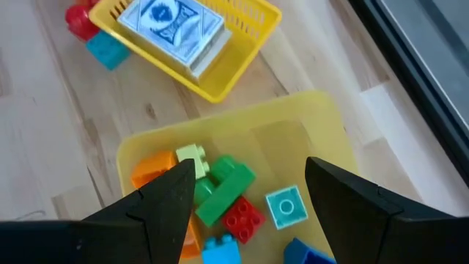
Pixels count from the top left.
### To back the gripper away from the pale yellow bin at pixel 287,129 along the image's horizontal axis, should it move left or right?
left

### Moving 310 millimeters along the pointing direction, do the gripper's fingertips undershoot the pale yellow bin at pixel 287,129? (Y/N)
N

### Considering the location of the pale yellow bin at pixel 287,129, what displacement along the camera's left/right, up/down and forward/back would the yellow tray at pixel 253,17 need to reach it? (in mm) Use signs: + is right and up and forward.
(39, -118, 14)

